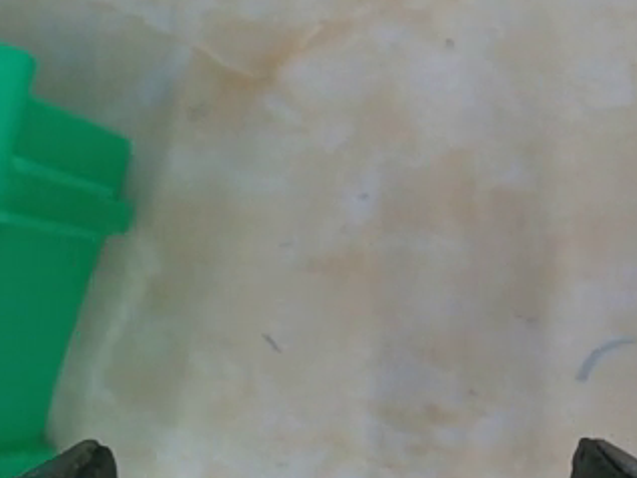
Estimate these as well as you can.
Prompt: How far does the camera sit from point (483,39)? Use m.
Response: 0.276 m

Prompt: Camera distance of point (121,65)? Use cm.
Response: 31.2 cm

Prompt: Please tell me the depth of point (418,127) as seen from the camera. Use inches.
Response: 11.0 in

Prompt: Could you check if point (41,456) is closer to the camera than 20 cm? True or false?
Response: false

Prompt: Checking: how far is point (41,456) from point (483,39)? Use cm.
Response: 20.4 cm

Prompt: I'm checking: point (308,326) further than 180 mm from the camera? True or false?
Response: true

